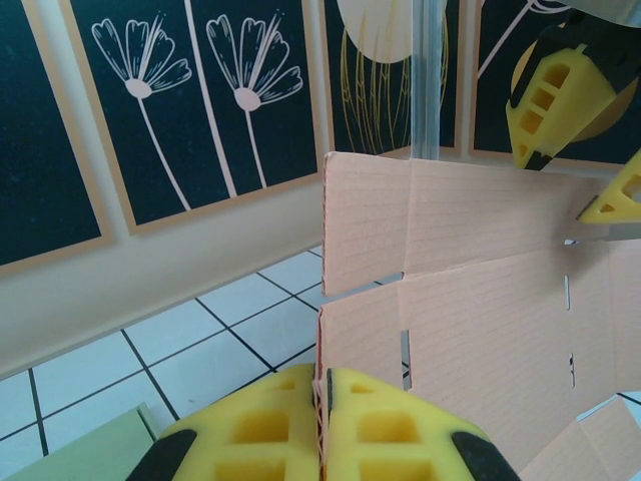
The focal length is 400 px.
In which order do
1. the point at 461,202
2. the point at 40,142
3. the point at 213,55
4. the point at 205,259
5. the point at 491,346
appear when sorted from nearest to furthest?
the point at 461,202 < the point at 491,346 < the point at 40,142 < the point at 213,55 < the point at 205,259

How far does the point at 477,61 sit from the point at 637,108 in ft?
0.864

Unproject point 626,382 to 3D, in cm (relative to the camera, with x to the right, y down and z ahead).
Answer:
(19.4, 8.8, 24.8)

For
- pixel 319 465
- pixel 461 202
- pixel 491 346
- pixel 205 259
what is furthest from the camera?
pixel 205 259

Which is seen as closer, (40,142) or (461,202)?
(461,202)

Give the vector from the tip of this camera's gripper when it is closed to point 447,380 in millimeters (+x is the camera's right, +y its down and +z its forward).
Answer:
(47, 17, 54)

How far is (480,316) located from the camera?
0.161 meters

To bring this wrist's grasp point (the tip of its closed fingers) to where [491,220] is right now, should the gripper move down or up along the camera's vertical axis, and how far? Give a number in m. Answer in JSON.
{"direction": "up", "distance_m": 0.043}

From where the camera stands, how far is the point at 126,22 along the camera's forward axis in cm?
45.2

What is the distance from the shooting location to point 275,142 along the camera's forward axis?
24.35 inches

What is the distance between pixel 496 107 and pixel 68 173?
2.219 ft

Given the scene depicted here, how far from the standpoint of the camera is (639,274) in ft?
0.809

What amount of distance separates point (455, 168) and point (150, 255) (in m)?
0.485

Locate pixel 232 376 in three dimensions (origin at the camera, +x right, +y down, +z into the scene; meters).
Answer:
(-0.088, 0.136, 0.404)

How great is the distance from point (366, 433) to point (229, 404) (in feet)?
0.083

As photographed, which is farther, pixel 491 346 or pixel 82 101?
pixel 82 101

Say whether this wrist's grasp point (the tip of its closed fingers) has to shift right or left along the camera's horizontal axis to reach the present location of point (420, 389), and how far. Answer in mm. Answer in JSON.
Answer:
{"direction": "right", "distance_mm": 34}

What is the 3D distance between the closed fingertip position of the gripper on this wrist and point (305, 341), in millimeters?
361

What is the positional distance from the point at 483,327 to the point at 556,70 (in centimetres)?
12.5

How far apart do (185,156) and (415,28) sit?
1.681 ft

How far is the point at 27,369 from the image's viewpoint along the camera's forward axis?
1.479ft

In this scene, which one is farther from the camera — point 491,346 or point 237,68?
point 237,68

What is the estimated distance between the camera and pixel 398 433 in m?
0.071

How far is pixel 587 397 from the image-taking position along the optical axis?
0.229m

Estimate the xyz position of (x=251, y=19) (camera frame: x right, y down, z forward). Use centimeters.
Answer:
(-9.2, -30.9, 54.4)

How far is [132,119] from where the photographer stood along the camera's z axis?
48.2 cm

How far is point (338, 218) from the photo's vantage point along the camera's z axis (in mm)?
105
